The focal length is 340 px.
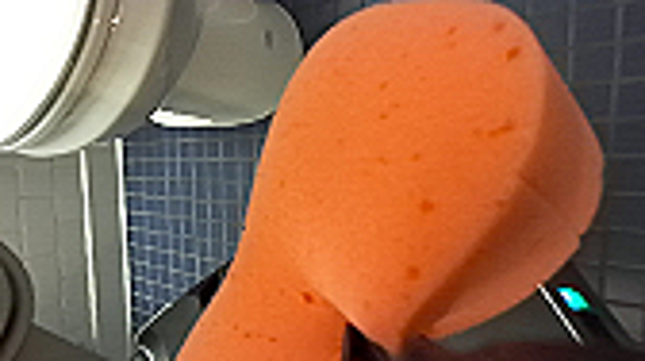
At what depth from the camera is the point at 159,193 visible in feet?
3.049

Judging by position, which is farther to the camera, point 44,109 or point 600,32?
point 600,32

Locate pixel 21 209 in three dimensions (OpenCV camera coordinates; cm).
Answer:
(-71.3, 6.3, 81.1)

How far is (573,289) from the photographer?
30.0cm

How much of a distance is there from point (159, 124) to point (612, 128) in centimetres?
94.4

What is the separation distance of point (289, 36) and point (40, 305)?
0.913 metres

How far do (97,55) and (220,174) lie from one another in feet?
1.632

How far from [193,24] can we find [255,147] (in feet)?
1.085

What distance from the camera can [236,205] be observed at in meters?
0.806

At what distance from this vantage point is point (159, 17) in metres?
0.339

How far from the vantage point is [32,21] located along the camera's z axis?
1.064 ft

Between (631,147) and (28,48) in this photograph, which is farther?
(631,147)

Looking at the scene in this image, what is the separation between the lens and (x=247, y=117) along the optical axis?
71.6 cm

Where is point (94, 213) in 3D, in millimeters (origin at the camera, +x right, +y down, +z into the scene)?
(-621, 84, 944)

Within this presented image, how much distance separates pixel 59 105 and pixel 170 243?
2.111 ft

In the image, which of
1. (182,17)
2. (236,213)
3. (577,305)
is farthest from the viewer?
(236,213)

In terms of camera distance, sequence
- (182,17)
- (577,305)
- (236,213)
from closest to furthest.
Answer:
1. (577,305)
2. (182,17)
3. (236,213)

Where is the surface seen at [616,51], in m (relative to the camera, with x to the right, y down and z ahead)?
(0.412, -0.179, 0.453)

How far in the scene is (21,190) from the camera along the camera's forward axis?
2.654 ft

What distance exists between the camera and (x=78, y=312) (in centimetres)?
92.7

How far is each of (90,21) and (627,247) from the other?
0.708 metres

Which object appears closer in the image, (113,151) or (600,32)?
(600,32)

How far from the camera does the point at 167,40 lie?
1.204 ft
